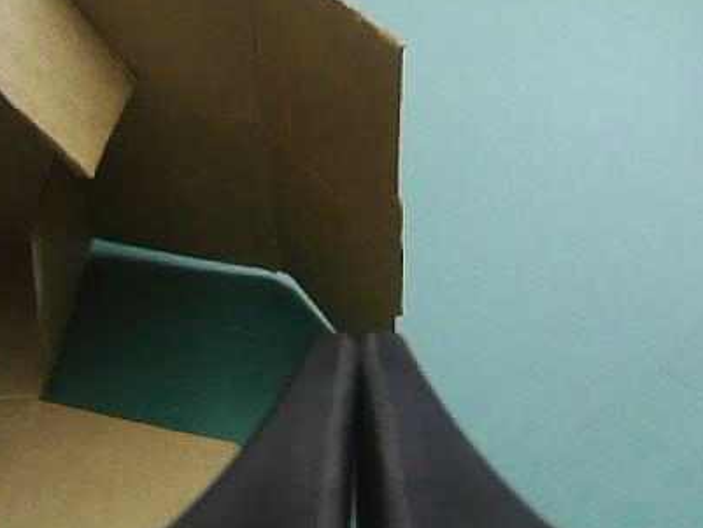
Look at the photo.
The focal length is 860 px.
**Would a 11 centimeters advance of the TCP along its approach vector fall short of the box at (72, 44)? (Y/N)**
Y.

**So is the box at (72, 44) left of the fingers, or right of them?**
Left.

